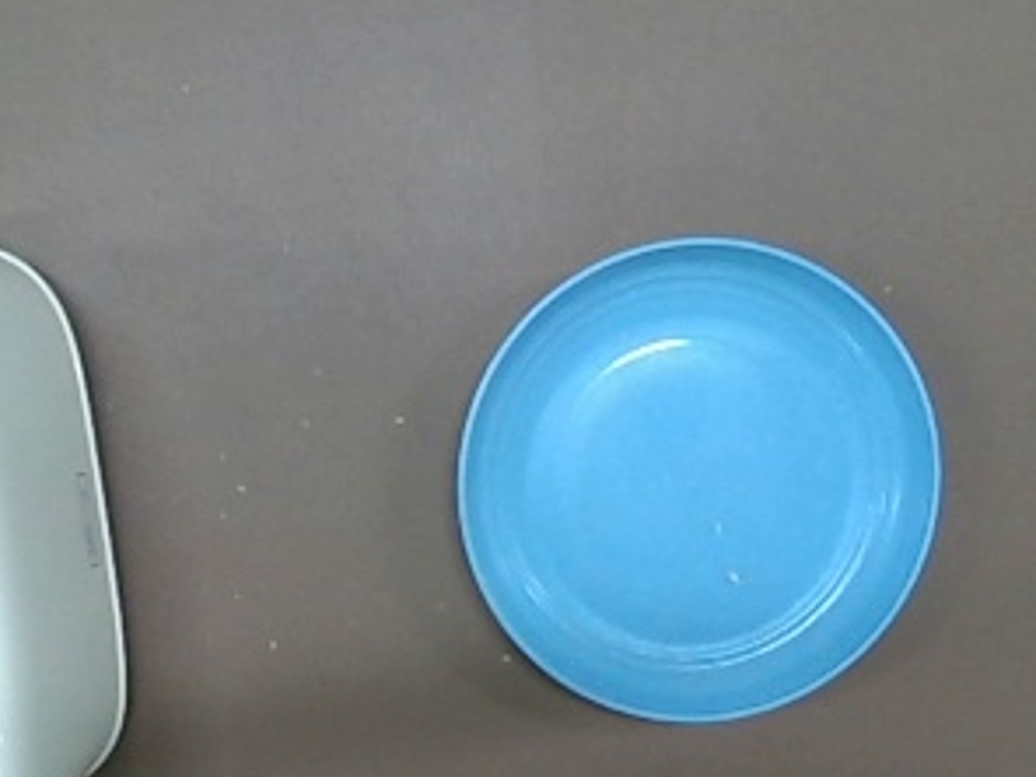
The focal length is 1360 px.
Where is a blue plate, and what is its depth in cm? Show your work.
Position in the image: (701, 435)
Edges: (700, 239), (700, 719)
Span in the image = 719 − 239 = 480 px
True span ≈ 19.7 cm
Distance = focal length × true span ÷ span in the image = 1360 × 19.7 ÷ 480 = 55.8 cm
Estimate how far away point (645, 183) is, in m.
0.559
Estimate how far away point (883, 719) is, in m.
0.592
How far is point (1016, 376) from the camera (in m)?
0.571
